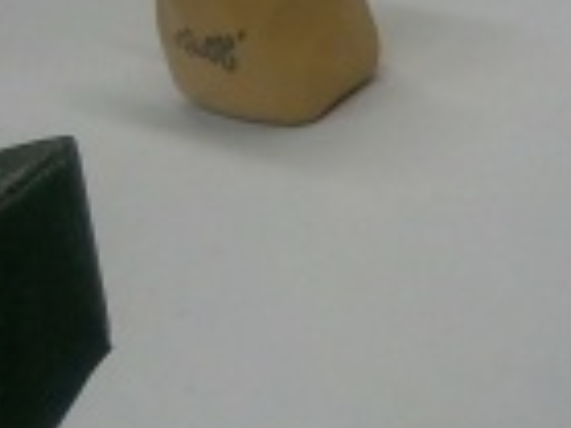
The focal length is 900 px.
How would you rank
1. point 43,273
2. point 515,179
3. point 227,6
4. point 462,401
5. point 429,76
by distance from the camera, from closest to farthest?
point 43,273
point 462,401
point 515,179
point 227,6
point 429,76

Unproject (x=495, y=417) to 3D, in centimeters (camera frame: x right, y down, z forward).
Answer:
(4.8, 4.7, 20.1)

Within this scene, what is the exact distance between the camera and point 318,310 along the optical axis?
251mm

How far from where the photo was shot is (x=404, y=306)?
242 mm

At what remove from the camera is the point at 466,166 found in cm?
29.4

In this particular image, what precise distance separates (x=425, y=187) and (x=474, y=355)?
0.273 ft

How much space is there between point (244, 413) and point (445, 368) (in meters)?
0.050

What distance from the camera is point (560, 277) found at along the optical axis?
235 millimetres

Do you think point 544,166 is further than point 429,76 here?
No

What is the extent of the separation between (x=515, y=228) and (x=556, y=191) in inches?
0.89

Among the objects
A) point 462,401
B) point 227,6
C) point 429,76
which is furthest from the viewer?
point 429,76

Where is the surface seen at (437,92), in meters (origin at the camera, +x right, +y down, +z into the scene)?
(0.060, -0.047, 0.345)

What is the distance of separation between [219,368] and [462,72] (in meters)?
0.174

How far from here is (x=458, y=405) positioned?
0.207m

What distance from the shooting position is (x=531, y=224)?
0.258 m

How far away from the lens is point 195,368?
0.802 ft

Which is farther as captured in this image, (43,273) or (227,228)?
(227,228)

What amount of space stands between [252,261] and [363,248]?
34 mm

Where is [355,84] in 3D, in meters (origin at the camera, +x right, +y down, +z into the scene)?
(0.028, -0.051, 0.352)

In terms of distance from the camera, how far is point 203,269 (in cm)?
28.2

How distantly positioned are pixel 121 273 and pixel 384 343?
0.311ft

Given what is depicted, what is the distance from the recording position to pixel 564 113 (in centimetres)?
31.0

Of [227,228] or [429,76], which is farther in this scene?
[429,76]
